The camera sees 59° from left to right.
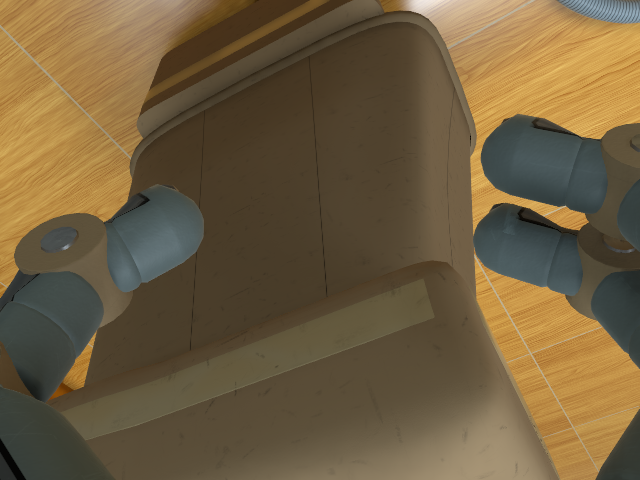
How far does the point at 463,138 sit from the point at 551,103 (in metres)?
0.42

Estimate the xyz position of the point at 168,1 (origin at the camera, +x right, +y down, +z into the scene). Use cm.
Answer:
(-25.8, -40.6, 96.0)

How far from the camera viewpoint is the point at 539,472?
33.7cm

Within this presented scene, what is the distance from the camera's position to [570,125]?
116.4 cm

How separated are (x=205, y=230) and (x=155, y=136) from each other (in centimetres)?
29.2

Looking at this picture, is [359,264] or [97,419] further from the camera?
[359,264]

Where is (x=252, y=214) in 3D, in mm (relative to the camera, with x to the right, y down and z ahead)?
(-71, -27, 598)

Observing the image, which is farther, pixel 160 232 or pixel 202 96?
pixel 202 96

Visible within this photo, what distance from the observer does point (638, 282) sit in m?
0.09

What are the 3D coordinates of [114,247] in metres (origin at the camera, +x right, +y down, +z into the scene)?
(-0.036, 0.001, 0.098)

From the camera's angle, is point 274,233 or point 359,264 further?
point 274,233

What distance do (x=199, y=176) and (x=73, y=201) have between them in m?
0.64

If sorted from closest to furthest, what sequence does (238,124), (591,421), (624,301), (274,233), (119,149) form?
(624,301) < (274,233) < (238,124) < (119,149) < (591,421)

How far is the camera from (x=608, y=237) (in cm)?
9.8

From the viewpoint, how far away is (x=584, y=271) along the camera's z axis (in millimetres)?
98

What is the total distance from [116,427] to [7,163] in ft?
3.12

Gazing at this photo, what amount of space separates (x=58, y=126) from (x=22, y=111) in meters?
0.07

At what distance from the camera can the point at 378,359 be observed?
32.4 centimetres

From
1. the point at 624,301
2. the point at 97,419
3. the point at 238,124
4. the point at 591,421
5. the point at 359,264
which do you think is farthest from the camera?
the point at 591,421

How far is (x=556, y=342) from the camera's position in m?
1.63

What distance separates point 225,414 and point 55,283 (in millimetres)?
280

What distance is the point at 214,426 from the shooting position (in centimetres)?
34.7

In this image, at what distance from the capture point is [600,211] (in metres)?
0.09
